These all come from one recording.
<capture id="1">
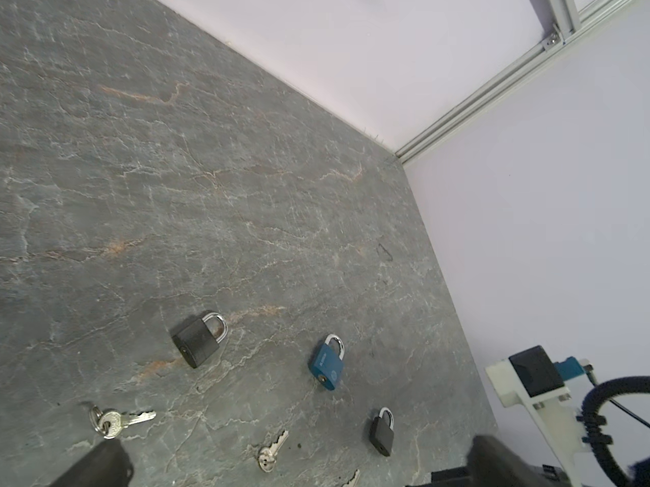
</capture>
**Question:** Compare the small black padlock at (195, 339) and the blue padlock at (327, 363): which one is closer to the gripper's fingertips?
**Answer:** The small black padlock

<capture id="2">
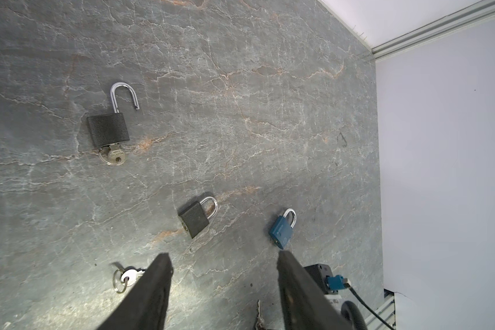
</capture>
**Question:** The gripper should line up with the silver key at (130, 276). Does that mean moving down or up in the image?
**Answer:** Down

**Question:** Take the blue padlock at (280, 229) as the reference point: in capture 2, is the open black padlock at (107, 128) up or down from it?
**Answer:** Up

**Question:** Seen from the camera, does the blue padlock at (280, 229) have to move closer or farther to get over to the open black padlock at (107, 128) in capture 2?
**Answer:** Closer

